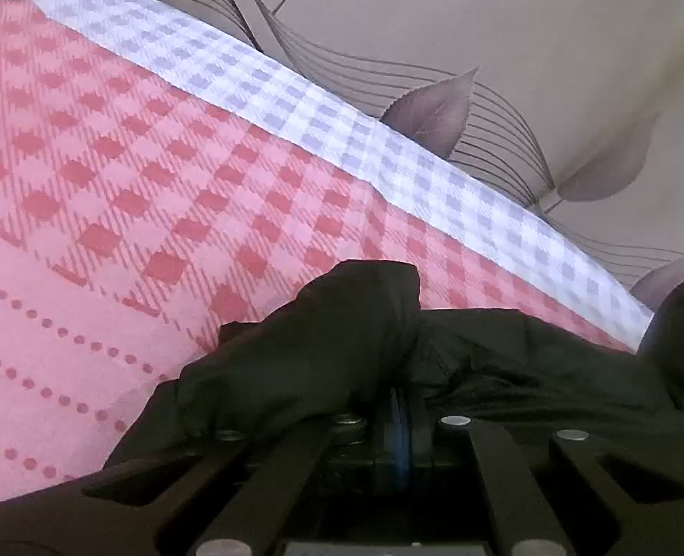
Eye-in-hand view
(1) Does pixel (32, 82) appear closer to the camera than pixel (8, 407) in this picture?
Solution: No.
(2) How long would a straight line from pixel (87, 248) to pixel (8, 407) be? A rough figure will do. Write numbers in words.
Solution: Six centimetres.
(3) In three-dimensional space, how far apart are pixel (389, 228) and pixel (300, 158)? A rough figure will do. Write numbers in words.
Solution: Six centimetres.
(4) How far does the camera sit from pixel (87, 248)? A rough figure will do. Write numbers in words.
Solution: Sixteen centimetres.
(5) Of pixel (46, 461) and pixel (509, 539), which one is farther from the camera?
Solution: Pixel (46, 461).
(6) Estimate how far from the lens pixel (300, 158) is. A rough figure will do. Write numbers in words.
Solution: Twenty-six centimetres.
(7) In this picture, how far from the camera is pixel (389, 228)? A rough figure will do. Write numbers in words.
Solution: Twenty-six centimetres.
